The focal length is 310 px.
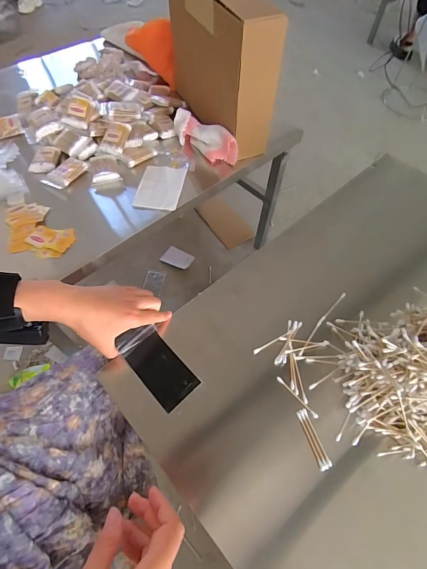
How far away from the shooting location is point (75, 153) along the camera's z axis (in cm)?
69.9

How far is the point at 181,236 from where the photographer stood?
1.26 m

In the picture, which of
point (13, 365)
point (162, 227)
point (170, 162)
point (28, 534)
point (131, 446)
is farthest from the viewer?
point (162, 227)

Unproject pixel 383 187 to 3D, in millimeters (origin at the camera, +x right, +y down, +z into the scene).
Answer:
(405, -231, 744)

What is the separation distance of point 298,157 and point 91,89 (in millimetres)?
959

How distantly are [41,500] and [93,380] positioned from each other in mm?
152

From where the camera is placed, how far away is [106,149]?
0.70 m

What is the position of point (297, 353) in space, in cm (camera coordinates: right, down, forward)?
(12.4, 10.3, 45.9)

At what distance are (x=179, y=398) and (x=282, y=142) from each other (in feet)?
2.16

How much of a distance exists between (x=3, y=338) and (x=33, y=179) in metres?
0.46

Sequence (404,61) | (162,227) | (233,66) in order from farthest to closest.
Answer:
(404,61) → (162,227) → (233,66)

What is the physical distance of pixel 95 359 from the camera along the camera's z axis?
1.585 feet

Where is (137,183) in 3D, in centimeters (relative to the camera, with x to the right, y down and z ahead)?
(-16.7, -22.1, 68.0)

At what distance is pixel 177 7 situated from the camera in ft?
2.38

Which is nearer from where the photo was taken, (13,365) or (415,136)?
(13,365)

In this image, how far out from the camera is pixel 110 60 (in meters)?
0.94

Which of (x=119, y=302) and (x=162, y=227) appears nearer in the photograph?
(x=119, y=302)

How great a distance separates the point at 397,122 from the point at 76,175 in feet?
5.85

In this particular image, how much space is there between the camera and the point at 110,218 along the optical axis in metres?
0.61

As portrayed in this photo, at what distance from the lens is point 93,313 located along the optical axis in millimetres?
388

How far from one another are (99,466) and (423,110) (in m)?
2.24

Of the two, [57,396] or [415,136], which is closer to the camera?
[57,396]

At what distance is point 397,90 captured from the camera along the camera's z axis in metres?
1.92
